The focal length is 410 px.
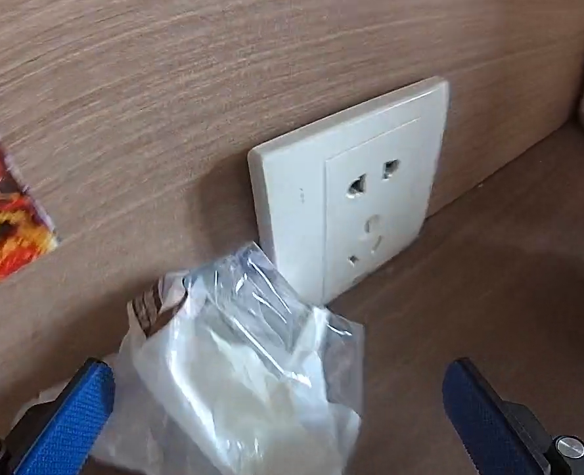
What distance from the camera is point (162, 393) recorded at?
0.297 ft

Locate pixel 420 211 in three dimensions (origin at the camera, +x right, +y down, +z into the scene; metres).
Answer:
(0.058, -0.012, 0.176)

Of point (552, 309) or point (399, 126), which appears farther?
point (552, 309)

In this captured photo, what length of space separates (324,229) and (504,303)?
9.8 centimetres

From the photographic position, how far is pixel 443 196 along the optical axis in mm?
201

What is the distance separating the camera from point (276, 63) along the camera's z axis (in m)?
0.099

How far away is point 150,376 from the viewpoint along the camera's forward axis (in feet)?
0.296

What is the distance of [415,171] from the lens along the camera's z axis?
0.153 m

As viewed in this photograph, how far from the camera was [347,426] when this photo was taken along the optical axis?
0.118m

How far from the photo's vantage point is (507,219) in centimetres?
20.3

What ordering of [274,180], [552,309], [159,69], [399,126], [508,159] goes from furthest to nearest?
[508,159]
[552,309]
[399,126]
[274,180]
[159,69]

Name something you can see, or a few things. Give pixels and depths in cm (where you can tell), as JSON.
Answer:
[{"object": "white socket", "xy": [353, 190], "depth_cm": 13.5}, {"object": "clear-and-white plastic bag", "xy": [247, 400]}]

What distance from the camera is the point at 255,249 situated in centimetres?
12.4

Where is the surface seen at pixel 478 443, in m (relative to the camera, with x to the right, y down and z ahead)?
(0.048, 0.051, 0.085)

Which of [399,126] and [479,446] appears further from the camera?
[399,126]

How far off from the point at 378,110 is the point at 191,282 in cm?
7.8

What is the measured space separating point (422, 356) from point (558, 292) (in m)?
0.084

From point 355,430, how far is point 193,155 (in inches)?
3.86
